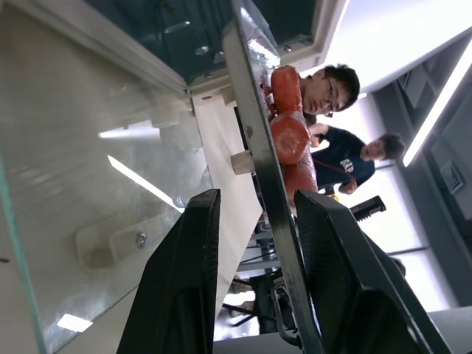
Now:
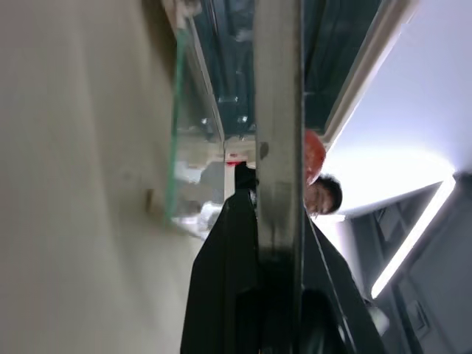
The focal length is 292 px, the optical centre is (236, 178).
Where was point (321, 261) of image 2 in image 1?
on the gripper
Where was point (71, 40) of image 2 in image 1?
out of view
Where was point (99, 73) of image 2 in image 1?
out of view
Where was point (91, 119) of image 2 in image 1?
out of view
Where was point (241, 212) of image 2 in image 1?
on the gripper
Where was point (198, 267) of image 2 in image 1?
on the gripper
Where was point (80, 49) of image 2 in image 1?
out of view
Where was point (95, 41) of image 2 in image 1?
out of view
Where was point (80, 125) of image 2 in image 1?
out of view
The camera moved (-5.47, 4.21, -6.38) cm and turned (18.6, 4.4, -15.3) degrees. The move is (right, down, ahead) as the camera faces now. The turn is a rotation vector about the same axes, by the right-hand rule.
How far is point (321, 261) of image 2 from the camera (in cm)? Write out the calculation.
In image 1: it moves with the camera, so can't triangulate
Estimated depth ≈ 6.5 cm
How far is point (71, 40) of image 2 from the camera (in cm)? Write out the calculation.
In image 1: out of view, so can't triangulate
Estimated depth ≈ 12.8 cm
